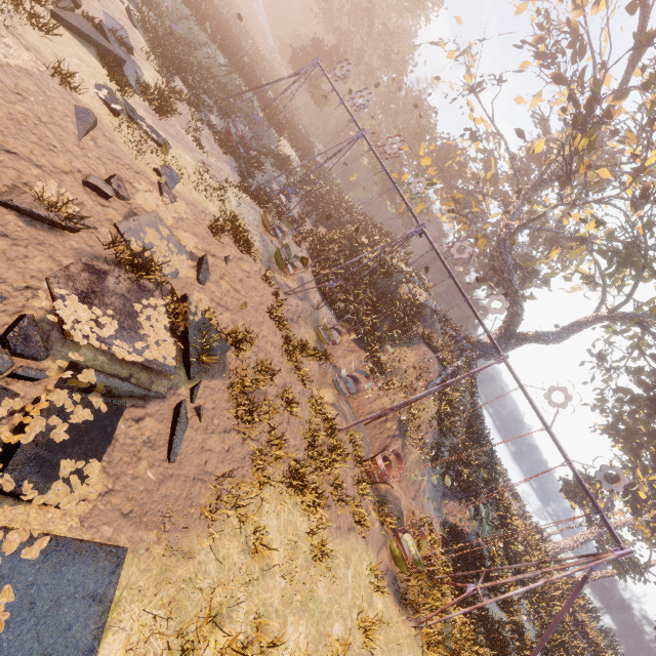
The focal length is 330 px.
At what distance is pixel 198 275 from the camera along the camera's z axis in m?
8.99

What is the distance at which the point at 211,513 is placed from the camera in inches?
218

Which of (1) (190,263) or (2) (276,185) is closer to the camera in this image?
(1) (190,263)

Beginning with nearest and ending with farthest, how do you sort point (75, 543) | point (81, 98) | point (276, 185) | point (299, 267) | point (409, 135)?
point (75, 543), point (81, 98), point (299, 267), point (276, 185), point (409, 135)

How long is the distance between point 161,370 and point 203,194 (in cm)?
835

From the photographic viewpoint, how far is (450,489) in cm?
2002

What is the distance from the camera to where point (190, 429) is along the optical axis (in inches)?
250

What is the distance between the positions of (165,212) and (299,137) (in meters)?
32.1

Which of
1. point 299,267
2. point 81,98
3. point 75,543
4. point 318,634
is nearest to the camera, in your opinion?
point 75,543

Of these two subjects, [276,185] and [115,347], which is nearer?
[115,347]

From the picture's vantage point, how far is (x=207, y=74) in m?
20.2

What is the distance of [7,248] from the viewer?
512 cm

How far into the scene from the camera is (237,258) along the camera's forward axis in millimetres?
11727

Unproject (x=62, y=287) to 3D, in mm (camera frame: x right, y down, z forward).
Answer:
(-4457, -678, 5496)

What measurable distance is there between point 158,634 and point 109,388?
11.3 ft

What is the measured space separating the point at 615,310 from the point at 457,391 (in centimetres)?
1273

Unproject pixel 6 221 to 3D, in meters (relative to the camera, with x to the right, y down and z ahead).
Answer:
(-5.20, -1.72, 5.31)

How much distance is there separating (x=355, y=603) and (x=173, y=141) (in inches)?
608

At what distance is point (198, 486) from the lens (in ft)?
19.3

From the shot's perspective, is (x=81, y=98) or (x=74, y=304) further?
(x=81, y=98)

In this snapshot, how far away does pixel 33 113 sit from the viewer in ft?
22.8

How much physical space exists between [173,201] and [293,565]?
10060 millimetres

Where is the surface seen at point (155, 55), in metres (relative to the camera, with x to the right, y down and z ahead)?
(-7.65, -12.06, 14.53)
